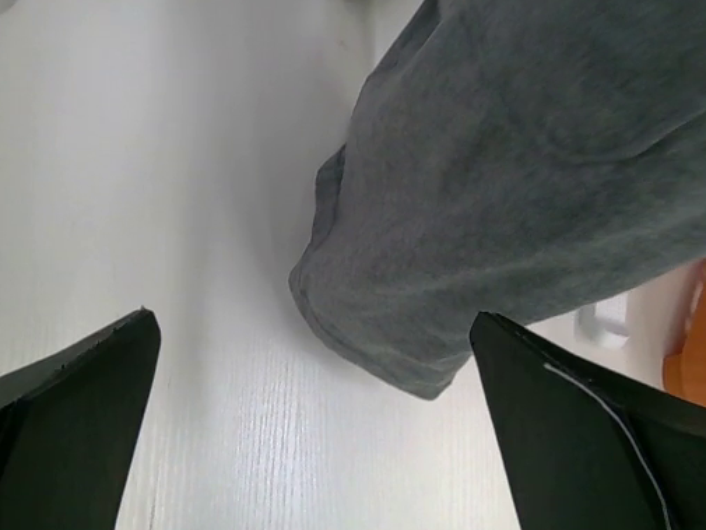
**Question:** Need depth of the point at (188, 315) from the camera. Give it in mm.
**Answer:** 357

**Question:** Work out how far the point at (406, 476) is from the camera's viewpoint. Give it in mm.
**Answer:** 388

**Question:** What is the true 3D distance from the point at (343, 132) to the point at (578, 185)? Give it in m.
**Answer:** 0.290

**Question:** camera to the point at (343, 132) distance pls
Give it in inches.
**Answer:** 16.5

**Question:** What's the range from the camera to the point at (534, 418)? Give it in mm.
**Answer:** 112

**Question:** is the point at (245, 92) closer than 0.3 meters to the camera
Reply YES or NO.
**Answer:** NO

